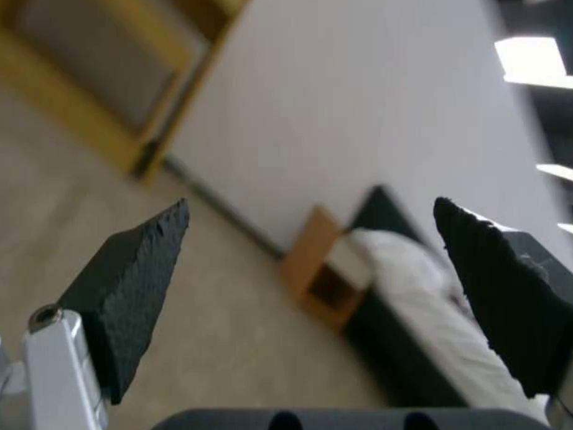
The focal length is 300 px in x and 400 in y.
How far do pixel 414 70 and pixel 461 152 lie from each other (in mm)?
743

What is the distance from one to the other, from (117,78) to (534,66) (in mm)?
4668

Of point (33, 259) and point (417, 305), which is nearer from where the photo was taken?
point (33, 259)

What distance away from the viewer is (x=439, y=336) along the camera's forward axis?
1.474 meters

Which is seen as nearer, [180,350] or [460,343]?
[180,350]

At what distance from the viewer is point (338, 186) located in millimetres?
2120

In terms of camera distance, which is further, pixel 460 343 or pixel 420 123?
pixel 420 123

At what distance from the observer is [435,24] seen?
2.007 m

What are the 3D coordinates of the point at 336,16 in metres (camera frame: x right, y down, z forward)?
(0.295, -0.870, 1.765)

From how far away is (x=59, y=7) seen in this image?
125.2cm

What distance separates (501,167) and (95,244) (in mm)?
3041

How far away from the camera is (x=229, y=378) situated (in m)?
0.828

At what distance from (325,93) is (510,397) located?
1.453m

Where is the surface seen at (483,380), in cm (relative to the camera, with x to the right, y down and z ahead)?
(83.3, 52.6, 128.1)

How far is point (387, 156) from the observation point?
218.0cm

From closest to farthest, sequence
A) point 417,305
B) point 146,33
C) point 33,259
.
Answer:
point 33,259 < point 146,33 < point 417,305

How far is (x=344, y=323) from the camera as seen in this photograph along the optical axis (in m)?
1.909

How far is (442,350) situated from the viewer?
4.724ft

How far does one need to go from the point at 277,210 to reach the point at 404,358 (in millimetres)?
987

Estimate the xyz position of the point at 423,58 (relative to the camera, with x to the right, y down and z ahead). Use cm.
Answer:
(93.4, -79.7, 204.9)

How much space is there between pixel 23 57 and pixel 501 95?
296.0 centimetres

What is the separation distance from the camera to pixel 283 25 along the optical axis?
5.509 feet

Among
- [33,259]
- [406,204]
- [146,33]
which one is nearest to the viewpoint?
[33,259]
